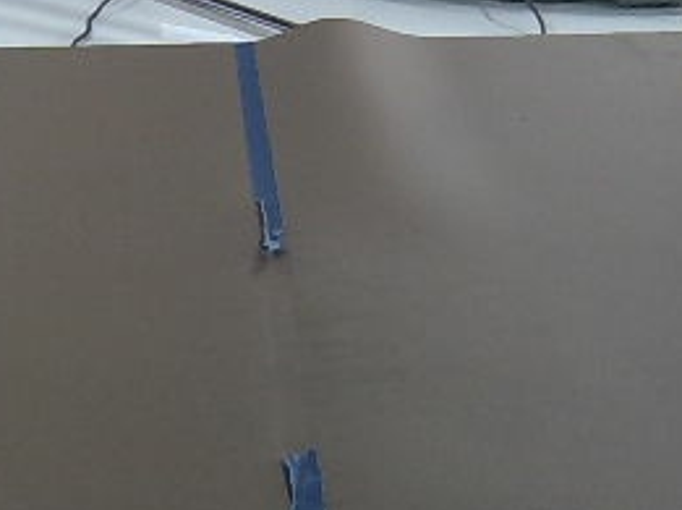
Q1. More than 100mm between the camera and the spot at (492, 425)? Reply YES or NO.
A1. YES

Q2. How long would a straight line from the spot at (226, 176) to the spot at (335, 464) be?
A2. 194mm

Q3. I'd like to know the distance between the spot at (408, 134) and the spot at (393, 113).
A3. 25mm

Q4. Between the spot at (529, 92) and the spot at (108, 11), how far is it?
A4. 550mm

